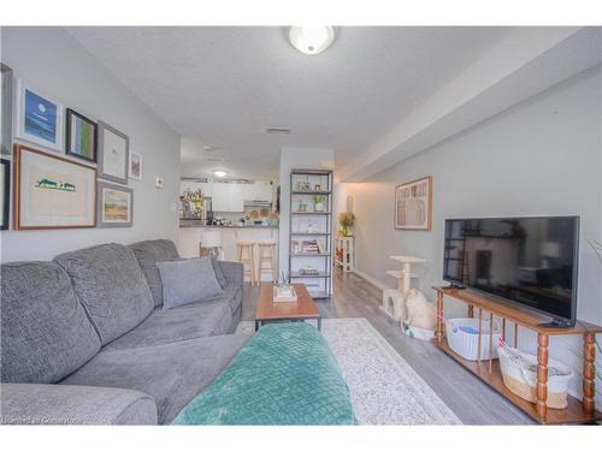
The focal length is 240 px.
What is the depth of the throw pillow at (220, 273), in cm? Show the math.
Edges: (213, 258), (224, 289)
Actual size ≈ 35.5 cm
Apparent size = sqrt((224 - 213)^2 + (289 - 258)^2) = 33 px
Distance from the camera = focal length * actual size / apparent size = 240 * 35.5 / 33 = 258.2 cm
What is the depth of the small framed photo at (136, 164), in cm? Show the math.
Edges: (136, 152), (135, 180)
Actual size ≈ 26.6 cm
Apparent size = sqrt((136 - 135)^2 + (180 - 152)^2) = 28 px
Distance from the camera = focal length * actual size / apparent size = 240 * 26.6 / 28 = 228.0 cm
